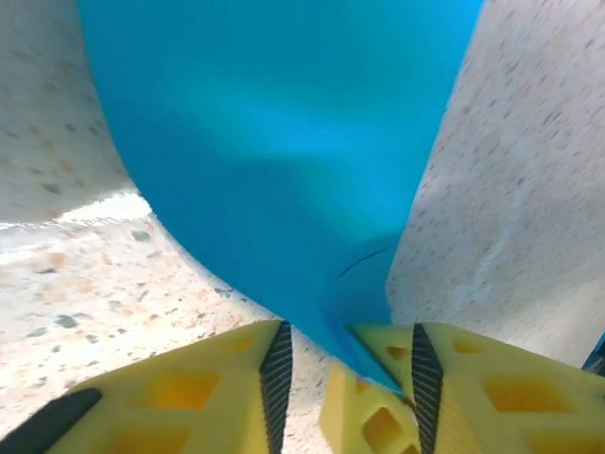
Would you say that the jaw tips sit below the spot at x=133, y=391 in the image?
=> No.
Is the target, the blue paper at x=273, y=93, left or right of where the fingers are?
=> To bring the tool in line with the blue paper at x=273, y=93, nudge it left.
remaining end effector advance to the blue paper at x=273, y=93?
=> The axial distance from the jaws to the blue paper at x=273, y=93 is 39 millimetres.
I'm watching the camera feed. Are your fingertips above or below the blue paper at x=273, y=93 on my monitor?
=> The fingertips appear below the blue paper at x=273, y=93 in the image.
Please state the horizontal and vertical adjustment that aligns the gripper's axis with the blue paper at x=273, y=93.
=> To line the gripper up with the blue paper at x=273, y=93 in its own frame, it should move 19 millimetres to the left and 40 millimetres up.
